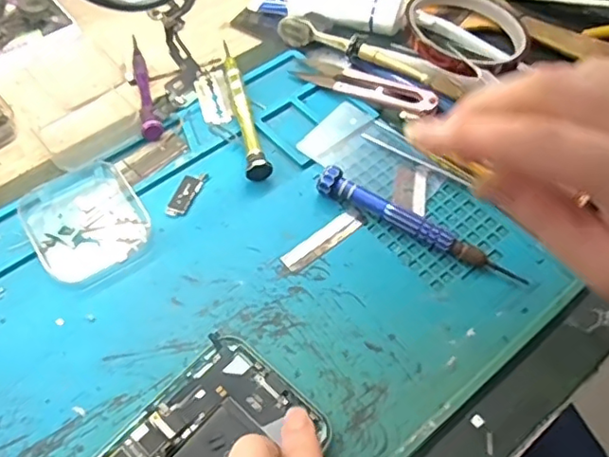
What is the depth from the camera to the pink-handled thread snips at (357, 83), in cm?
40.4
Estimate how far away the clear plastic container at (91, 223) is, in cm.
34.5
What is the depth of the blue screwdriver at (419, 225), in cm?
33.7
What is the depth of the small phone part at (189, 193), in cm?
36.1
